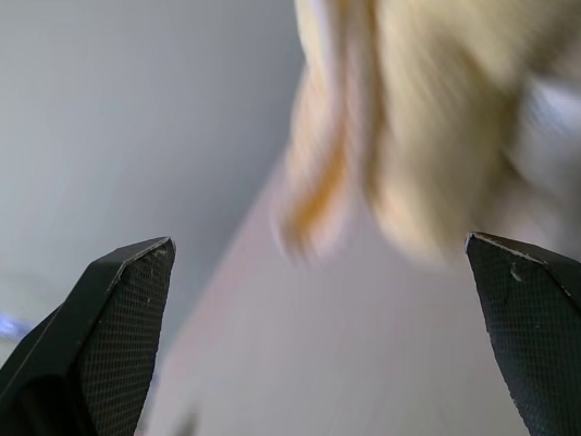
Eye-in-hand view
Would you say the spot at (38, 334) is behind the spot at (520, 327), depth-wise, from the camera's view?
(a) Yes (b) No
b

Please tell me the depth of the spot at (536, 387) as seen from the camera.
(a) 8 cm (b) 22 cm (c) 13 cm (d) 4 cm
a

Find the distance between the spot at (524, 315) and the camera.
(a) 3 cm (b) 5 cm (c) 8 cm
c

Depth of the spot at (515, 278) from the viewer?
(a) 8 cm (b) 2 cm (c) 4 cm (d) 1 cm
a

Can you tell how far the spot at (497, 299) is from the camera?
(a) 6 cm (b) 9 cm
b

